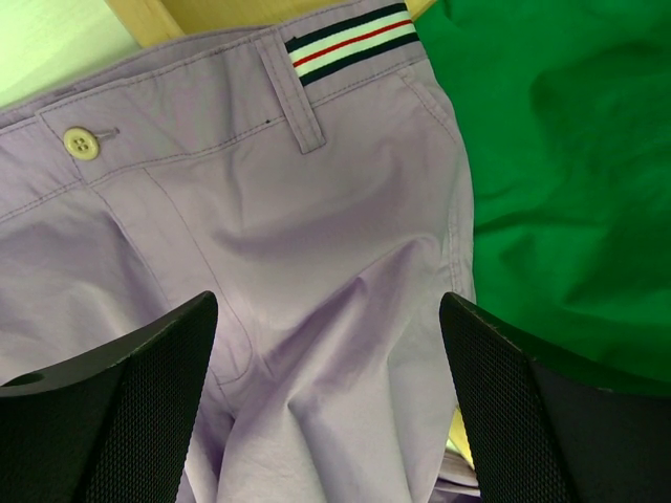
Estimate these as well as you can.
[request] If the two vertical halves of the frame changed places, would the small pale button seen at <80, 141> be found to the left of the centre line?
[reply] No
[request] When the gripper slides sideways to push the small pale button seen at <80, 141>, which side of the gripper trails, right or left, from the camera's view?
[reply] Right
